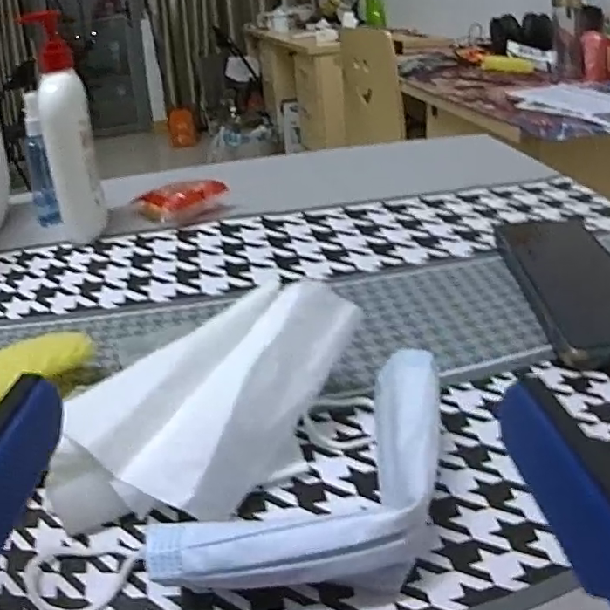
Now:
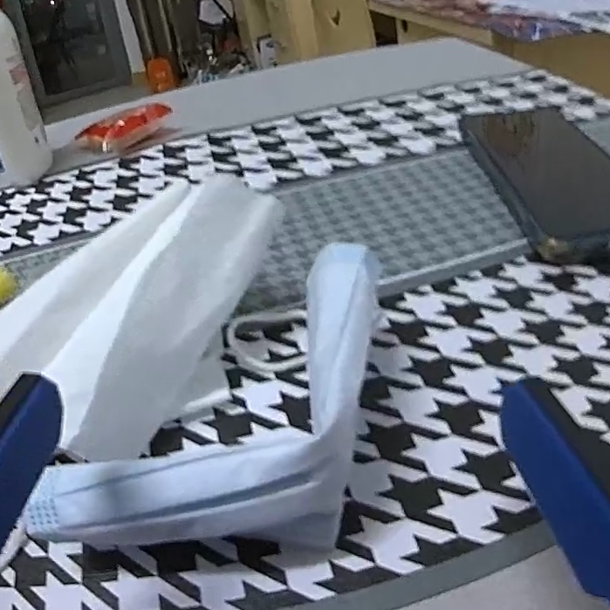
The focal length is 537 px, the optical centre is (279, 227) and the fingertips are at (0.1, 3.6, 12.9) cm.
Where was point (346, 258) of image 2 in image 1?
[418, 363]
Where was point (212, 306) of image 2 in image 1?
[301, 394]
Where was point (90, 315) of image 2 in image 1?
[193, 394]
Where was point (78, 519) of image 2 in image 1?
[201, 568]
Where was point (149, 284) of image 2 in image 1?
[255, 375]
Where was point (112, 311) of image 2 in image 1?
[220, 395]
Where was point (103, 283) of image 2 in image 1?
[206, 367]
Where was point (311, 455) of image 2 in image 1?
[403, 521]
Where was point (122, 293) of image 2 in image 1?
[230, 380]
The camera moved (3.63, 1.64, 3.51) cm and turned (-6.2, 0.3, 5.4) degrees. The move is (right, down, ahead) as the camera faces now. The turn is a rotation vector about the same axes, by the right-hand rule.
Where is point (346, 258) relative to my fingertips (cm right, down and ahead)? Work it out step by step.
Match in image 1: (418, 363)
Lens distortion: too large to triangulate
Depth ≈ 17.5 cm
Right of the camera = (x − centre x) × depth ÷ focal length = (346 − 279) × 17.5 ÷ 537 = 2.2 cm
Down from the camera = (y − centre y) × depth ÷ focal length = (258 − 227) × 17.5 ÷ 537 = 1.0 cm
From the fingertips = (right, down, depth) − fingertips = (2.2, 1.0, 17.5) − (0.1, 3.6, 12.9) = (2.1, -2.6, 4.6) cm
Between the fingers? no
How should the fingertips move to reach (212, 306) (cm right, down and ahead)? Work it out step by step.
Match in image 1: (301, 394)
Lens distortion: small
Corrected for the turn = (301, 394) rotated by (6.2, -0.3, -5.4) degrees = (310, 330)
Parallax in x = 310 − 212 = 98 px
Pixels from centre = 310 − 279 = 31 px
Depth = (focal length × move right − pixels from centre × move ahead) ÷ parallax = (537 × 3.63 − 31 × 3.51) ÷ 98 = (1949.31 − 108.81) ÷ 98 = 1840.5 ÷ 98 = 18.8 cm
Right of the camera = (x − centre x) × depth ÷ focal length = (212 − 279) × 18.8 ÷ 537 = -2.3 cm
Down from the camera = (y − centre y) × depth ÷ focal length = (306 − 227) × 18.8 ÷ 537 = 2.8 cm
From the fingertips = (right, down, depth) − fingertips = (-2.3, 2.8, 18.8) − (0.1, 3.6, 12.9) = (-2.4, -0.8, 5.9) cm
Between the fingers? no
